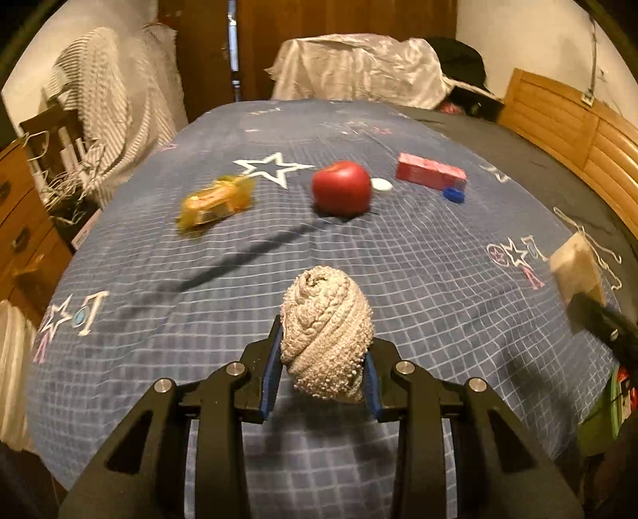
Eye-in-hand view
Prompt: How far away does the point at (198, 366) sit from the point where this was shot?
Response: About 14.7 cm.

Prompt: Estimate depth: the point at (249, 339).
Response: Depth: 16.8 cm.

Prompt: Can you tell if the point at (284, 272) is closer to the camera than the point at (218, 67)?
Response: yep

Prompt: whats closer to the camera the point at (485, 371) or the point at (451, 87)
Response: Should be the point at (485, 371).

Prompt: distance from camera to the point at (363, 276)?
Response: It's 22.0 cm away.

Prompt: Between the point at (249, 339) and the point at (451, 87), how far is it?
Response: About 169.0 cm apart.

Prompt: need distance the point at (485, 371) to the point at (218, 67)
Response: About 261.1 cm.

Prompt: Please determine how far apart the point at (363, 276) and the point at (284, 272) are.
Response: Just about 7.1 cm.

